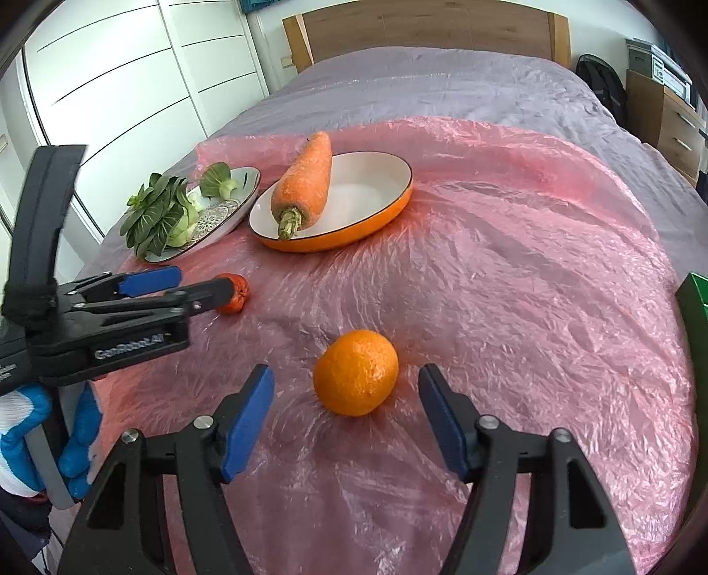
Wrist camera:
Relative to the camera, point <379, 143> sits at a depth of 288mm.
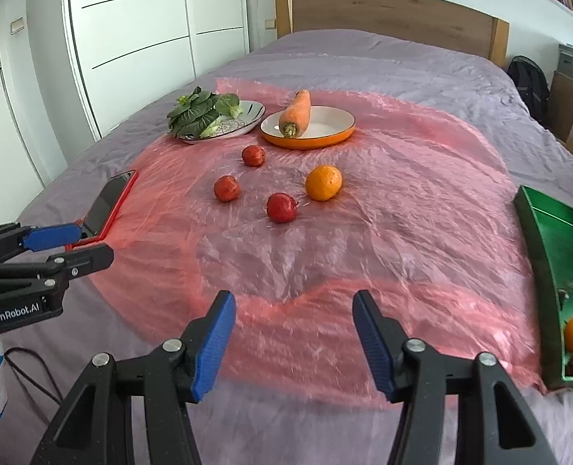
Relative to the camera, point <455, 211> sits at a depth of 254mm.
